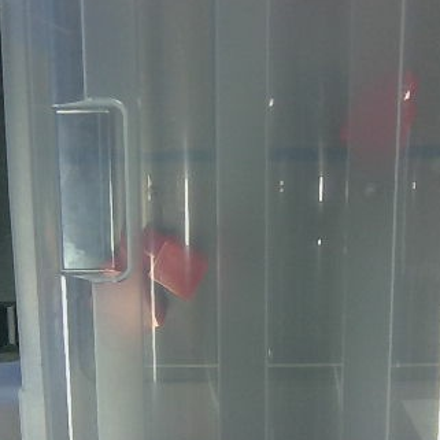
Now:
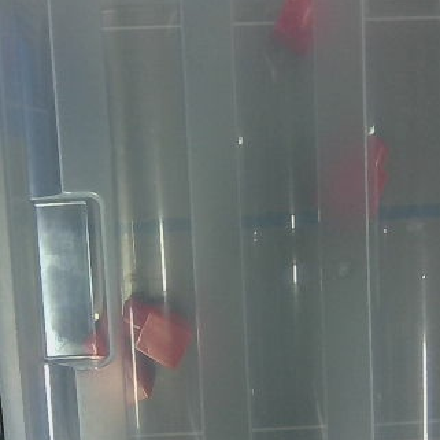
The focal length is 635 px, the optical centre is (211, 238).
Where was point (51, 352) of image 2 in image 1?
[68, 265]
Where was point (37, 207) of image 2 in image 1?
[59, 114]
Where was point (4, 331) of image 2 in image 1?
[21, 242]
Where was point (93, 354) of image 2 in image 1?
[111, 268]
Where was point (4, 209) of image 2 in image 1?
[25, 115]
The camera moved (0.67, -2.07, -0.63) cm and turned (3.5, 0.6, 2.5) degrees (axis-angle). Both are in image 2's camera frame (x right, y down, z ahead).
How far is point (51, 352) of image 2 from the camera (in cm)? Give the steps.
In image 1: (68, 265)
Lens distortion: small
With the camera's turn undone = (68, 265) rotated by (-3.5, -0.6, -2.5) degrees = (62, 311)
Disparity in y = 311 - 352 = -41 px
Pixels from centre = 311 - 238 = 73 px
Depth = (focal length × move down - pixels from centre × move ahead) / disparity = (635 × (-2.07) - 73 × (-0.63)) / (-41) = (-1314.45 - (-45.99)) / (-41) = -1268.46 / (-41) = 30.9 cm
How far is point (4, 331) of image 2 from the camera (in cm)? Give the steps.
In image 1: (21, 242)
Lens distortion: small
With the camera's turn undone = (21, 242) rotated by (-3.5, -0.6, -2.5) degrees = (14, 289)
Disparity in y = 289 - 331 = -42 px
Pixels from centre = 289 - 238 = 51 px
Depth = (focal length × move down - pixels from centre × move ahead) / disparity = (635 × (-2.07) - 51 × (-0.63)) / (-42) = (-1314.45 - (-32.13)) / (-42) = -1282.32 / (-42) = 30.5 cm
